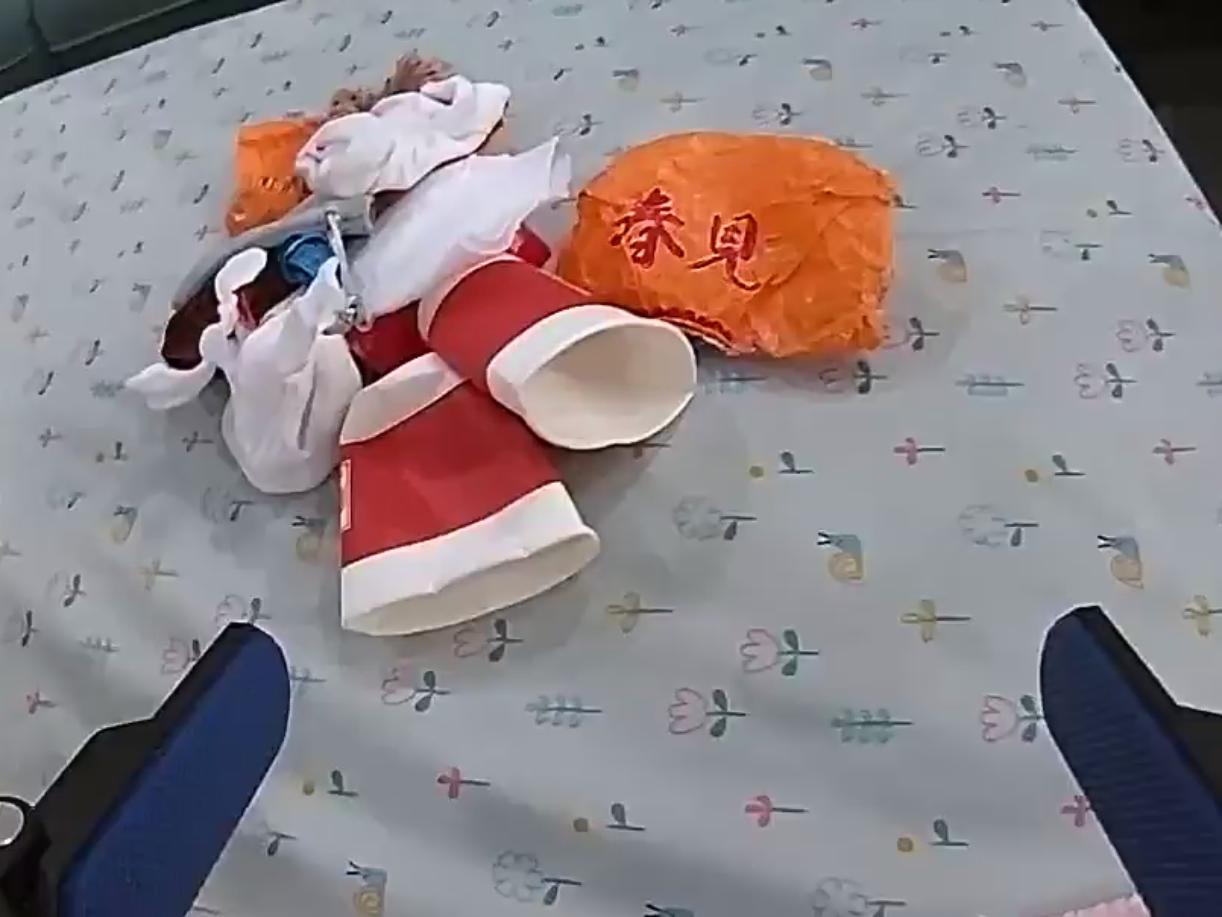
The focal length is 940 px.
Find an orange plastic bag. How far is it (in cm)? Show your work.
Pixel: (759, 243)
Edge pixels: (572, 230), (892, 256)
Span in pixels = √((892 - 572)² + (256 - 230)²) = 321 px
True span ≈ 12.7 cm
Depth = focal length · true span / span in pixels = 940 · 12.7 / 321 = 37.2 cm
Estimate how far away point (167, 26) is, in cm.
92.8
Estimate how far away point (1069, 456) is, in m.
0.314
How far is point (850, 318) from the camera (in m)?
0.336
